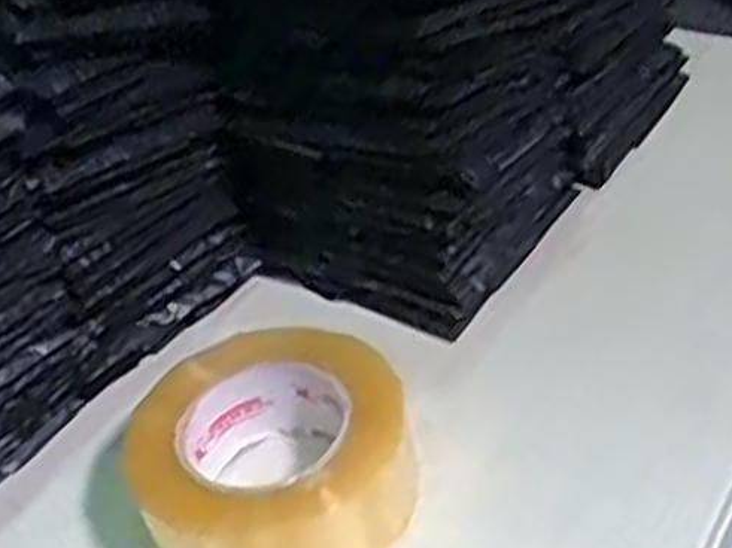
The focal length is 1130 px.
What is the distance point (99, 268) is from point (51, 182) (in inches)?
2.59

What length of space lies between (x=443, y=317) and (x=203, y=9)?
0.21 m

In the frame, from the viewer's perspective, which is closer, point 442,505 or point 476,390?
point 442,505

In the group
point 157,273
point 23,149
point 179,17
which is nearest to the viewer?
point 23,149

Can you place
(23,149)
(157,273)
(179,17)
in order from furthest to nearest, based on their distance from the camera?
(157,273) > (179,17) > (23,149)

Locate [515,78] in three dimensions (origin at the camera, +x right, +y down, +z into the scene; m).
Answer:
(0.083, -0.109, 0.624)

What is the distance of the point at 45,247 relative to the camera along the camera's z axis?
0.56m

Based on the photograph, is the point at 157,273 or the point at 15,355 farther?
the point at 157,273

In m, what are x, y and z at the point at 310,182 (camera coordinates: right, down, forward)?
(-0.030, -0.051, 0.624)

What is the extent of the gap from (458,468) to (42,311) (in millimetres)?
222

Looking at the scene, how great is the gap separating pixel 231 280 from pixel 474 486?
0.707 ft

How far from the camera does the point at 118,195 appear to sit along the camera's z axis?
1.957ft

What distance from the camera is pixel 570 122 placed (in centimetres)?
67.7

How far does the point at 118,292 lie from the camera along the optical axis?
2.037 ft

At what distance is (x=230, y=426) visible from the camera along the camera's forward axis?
0.57 m

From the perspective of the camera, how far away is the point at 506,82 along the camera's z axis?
61.8 cm

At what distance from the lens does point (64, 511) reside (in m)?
0.57

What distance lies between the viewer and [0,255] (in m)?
0.54

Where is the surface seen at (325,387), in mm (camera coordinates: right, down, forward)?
(-19, 55, 547)

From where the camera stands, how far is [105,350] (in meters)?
0.62

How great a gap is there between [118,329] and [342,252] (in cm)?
13.1

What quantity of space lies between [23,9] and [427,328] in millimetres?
271

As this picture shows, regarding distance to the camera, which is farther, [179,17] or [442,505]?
[179,17]
